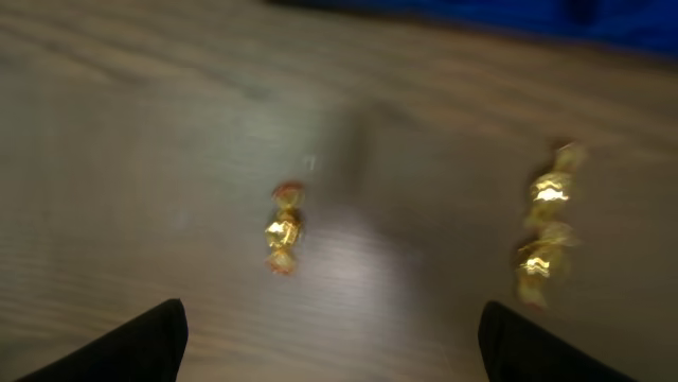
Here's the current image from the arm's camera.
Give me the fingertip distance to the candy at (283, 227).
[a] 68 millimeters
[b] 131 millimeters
[b] 131 millimeters
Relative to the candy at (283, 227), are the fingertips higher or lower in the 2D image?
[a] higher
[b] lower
[b] lower
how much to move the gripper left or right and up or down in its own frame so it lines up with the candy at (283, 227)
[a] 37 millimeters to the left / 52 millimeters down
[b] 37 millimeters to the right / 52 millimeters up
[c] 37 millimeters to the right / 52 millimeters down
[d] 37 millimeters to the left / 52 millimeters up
[a] 37 millimeters to the left / 52 millimeters down
